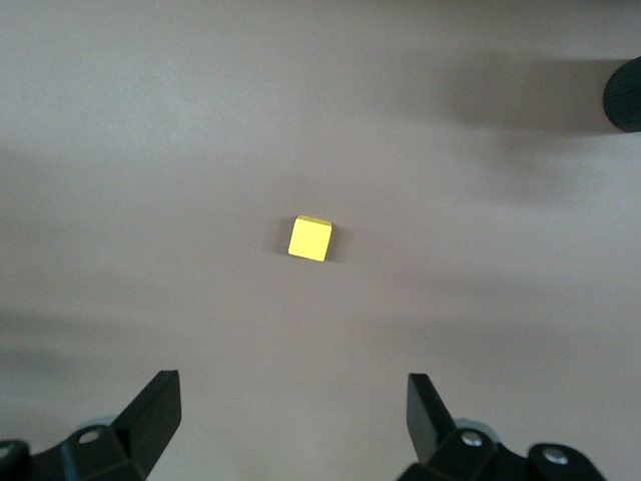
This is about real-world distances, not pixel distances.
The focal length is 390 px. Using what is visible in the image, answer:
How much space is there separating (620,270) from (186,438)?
72.3 cm

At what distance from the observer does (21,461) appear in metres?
0.098

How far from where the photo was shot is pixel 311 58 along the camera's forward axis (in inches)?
20.64

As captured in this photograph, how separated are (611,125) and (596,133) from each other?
2.1 centimetres

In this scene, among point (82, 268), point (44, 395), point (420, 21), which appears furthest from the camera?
point (44, 395)

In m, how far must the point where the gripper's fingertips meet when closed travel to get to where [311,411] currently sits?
0.502

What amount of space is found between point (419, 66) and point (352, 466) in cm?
62.4

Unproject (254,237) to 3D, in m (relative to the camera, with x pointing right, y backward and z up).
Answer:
(-0.100, -0.571, 0.006)

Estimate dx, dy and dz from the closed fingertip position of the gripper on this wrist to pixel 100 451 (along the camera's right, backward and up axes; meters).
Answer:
(-0.048, 0.062, 0.004)

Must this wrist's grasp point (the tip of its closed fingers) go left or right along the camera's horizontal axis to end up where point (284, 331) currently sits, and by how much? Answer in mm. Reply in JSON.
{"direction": "left", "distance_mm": 48}

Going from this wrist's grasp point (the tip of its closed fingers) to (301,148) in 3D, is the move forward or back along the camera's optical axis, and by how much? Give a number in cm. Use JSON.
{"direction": "forward", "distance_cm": 38.2}

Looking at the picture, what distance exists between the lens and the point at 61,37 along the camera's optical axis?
53.0 centimetres

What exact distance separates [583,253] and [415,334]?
27.1cm

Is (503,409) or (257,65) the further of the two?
(503,409)

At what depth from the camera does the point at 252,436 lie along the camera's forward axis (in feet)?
2.071

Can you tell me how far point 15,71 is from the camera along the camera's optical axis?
0.540 meters

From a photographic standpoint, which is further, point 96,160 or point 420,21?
point 96,160

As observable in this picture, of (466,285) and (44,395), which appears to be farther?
(44,395)

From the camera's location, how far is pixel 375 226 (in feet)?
1.847

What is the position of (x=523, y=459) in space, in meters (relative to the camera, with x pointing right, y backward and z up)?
(0.054, -0.103, -0.058)

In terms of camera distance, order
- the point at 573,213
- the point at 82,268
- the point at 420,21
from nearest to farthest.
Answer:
1. the point at 420,21
2. the point at 573,213
3. the point at 82,268

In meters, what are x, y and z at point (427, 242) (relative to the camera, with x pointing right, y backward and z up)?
(0.151, -0.564, 0.000)

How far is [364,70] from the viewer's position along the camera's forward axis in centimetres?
52.5

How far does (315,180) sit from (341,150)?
5.5 cm

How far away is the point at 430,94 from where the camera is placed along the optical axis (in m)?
0.527

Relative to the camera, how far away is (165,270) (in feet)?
1.918

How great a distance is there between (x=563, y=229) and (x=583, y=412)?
296 mm
